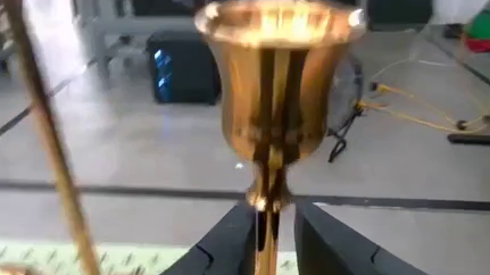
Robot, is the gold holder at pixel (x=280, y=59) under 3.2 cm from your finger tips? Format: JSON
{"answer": false}
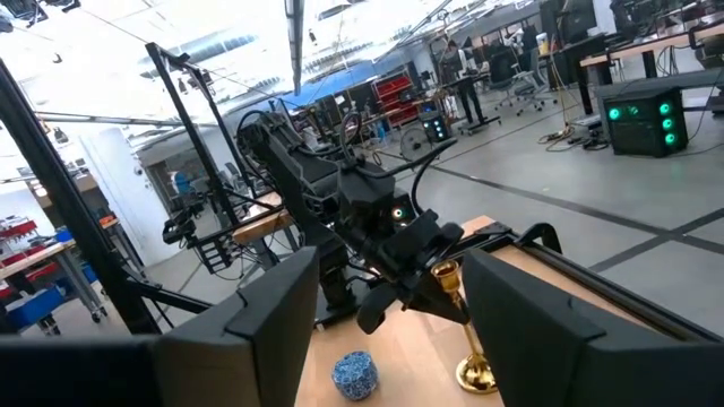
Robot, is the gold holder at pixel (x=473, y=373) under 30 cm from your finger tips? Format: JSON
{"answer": false}
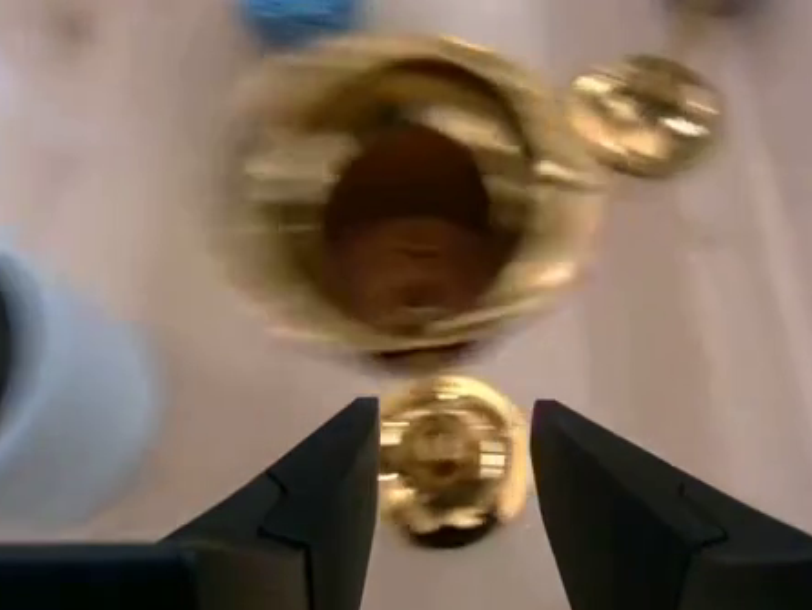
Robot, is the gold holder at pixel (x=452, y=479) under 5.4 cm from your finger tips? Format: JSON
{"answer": false}
